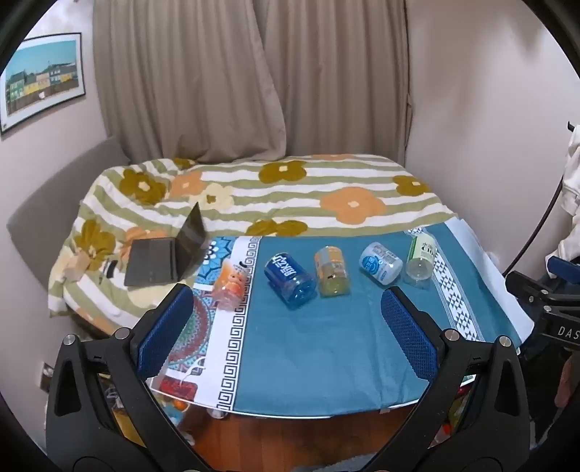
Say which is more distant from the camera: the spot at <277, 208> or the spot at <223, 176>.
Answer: the spot at <223, 176>
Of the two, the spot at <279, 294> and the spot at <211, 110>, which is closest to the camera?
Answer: the spot at <279, 294>
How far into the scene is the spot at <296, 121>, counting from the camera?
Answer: 141.7 centimetres
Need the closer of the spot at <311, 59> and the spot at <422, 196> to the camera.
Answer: the spot at <422, 196>
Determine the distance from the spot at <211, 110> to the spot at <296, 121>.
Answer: 57.9 centimetres
